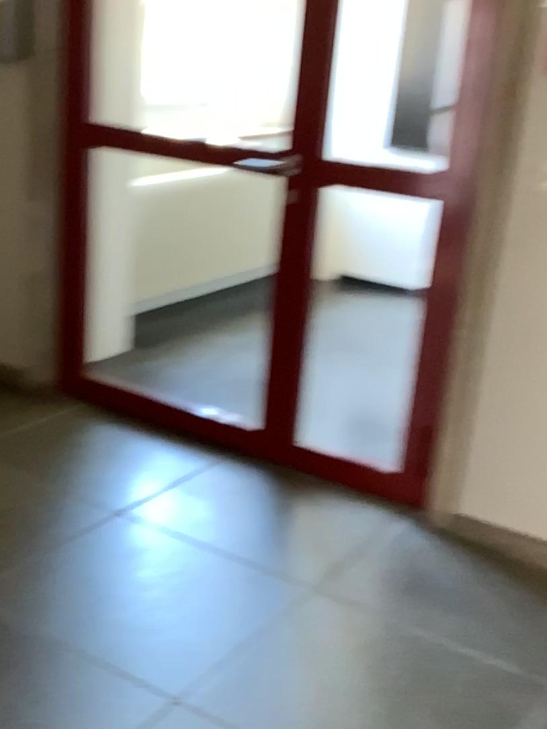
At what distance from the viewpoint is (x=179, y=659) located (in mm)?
2657

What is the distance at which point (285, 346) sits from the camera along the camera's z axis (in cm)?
371

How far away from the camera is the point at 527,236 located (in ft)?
10.6

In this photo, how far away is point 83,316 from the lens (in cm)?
457

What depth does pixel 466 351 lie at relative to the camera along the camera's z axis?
11.1 ft

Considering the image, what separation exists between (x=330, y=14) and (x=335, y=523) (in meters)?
1.60

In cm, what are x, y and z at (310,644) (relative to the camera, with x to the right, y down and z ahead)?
(10, 72, 278)

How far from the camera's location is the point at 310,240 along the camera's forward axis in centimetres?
363

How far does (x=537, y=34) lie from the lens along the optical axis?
3.08 meters

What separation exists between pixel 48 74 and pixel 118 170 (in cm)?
50

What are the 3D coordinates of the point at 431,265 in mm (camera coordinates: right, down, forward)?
(478, -299, 3336)

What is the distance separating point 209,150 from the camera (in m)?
3.81

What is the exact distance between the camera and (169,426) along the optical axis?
409 centimetres

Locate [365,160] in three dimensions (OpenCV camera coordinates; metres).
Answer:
(0.29, -0.65, 3.48)
